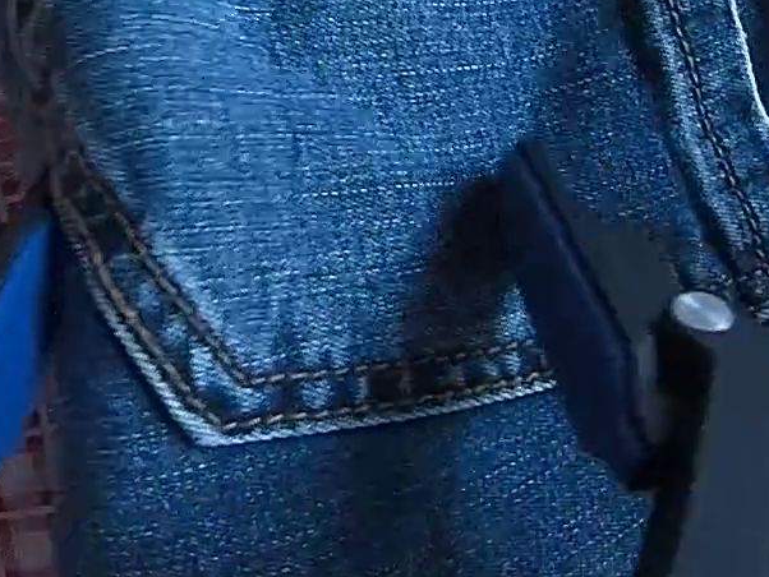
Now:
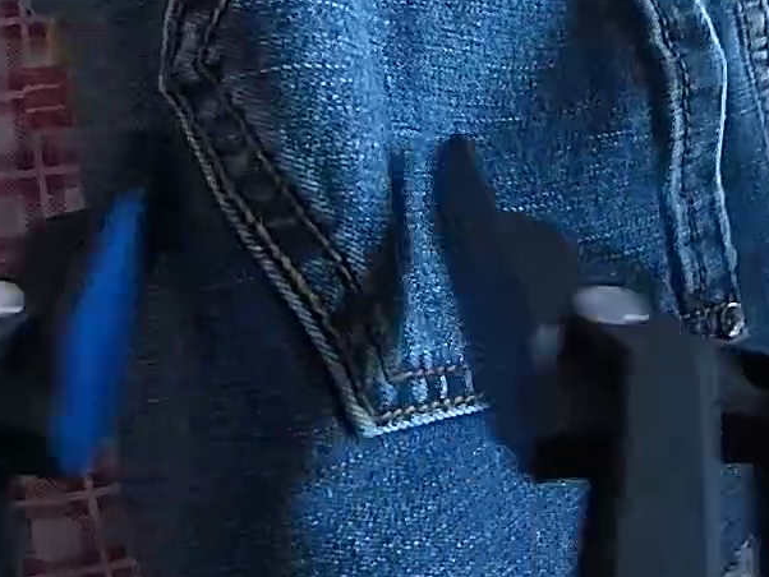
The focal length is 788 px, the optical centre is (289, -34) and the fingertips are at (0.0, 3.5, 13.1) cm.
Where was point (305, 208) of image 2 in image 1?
[114, 200]
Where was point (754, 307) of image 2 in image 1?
out of view
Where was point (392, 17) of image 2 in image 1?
out of view
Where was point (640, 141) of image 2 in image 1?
[621, 83]
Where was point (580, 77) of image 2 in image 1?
[545, 13]
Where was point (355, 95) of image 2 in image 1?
[171, 72]
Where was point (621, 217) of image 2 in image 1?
[608, 174]
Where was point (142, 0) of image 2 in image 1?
[1, 20]
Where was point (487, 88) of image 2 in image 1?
[437, 32]
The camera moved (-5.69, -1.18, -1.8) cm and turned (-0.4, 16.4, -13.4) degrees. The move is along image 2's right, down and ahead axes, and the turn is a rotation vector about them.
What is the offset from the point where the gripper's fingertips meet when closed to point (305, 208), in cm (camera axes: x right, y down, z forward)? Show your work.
Same point in image 1: (114, 200)
Lens distortion: small
With the camera's turn undone = (114, 200) rotated by (0.4, -16.4, 13.4) degrees = (-202, 142)
Disparity in x = -202 - 305 = -507 px
Pixels from centre = -202 - 289 = -491 px
Depth = (focal length × move right - pixels from centre × move ahead) / disparity = (788 × (-5.69) - (-491) × (-1.8)) / (-507) = (-4483.72 - 883.8) / (-507) = -5367.52 / (-507) = 10.6 cm
Right of the camera = (x - centre x) × depth / focal length = (305 - 289) × 10.6 / 788 = 0.2 cm
Down from the camera = (y - centre y) × depth / focal length = (208 - (-34)) × 10.6 / 788 = 3.3 cm
Offset = (right, down, depth) - fingertips = (0.2, 3.3, 10.6) - (0.0, 3.5, 13.1) = (0.2, -0.2, -2.5) cm
If I closed now, would that point be between the fingertips? yes
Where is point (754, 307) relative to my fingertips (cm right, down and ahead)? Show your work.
Same point in image 1: out of view, so can't triangulate
Estimated depth ≈ 14.4 cm
Right of the camera ≈ 10.6 cm
Down from the camera ≈ 7.8 cm
Offset = (right, down, depth) - fingertips = (10.6, 7.8, 14.4) - (0.0, 3.5, 13.1) = (10.6, 4.3, 1.3) cm
If I closed now, would that point be between the fingertips? no
